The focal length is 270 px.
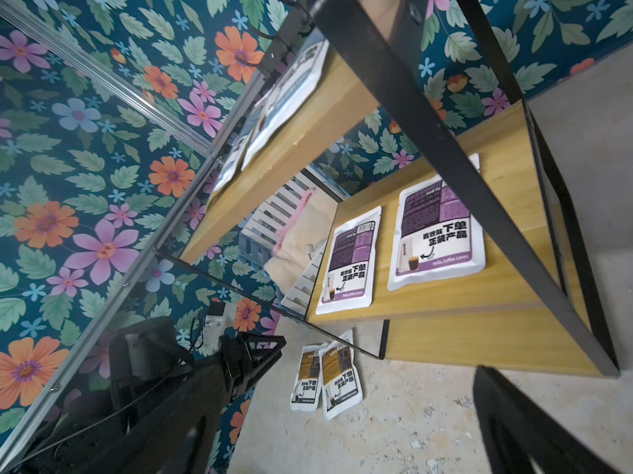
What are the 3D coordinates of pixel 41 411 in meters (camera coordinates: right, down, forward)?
(-0.548, 0.326, 0.598)

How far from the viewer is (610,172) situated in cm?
29.9

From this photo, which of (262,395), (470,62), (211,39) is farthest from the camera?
(262,395)

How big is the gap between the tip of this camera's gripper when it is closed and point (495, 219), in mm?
89

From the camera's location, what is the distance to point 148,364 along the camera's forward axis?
356mm

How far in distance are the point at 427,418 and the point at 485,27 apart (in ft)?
1.412

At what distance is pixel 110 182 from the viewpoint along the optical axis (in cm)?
75.9

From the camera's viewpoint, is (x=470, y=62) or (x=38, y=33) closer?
(x=470, y=62)

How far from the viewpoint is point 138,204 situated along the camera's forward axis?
78.3cm

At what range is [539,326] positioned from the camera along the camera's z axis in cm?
28.4

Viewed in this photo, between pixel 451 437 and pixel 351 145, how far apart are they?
0.630m

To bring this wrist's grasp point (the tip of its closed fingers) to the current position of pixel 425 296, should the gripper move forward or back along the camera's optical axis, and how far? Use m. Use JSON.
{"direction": "forward", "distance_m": 0.133}

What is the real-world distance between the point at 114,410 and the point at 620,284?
0.570 meters

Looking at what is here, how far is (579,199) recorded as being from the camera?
0.314m

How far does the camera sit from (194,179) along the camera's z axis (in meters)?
0.857

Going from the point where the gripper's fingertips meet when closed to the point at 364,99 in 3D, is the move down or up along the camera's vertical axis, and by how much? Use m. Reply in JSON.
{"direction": "up", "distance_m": 0.094}

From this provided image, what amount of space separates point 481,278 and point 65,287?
0.845 metres

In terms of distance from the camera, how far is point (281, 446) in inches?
21.92

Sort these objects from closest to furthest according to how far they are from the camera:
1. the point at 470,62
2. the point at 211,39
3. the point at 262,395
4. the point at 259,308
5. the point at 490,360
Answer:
1. the point at 490,360
2. the point at 470,62
3. the point at 211,39
4. the point at 262,395
5. the point at 259,308

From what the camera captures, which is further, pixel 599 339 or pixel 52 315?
pixel 52 315

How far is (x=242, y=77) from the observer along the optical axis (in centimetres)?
66.5

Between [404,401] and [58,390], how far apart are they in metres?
0.709

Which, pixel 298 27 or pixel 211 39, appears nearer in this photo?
pixel 298 27

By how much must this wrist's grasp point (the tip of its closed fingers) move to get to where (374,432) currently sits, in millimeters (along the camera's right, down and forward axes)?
(79, 228, 308)

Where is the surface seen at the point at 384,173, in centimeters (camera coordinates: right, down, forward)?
(20.3, -17.4, 76.3)

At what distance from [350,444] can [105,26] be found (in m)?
1.010

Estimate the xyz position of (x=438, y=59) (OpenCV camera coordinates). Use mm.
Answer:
(235, -319, 485)
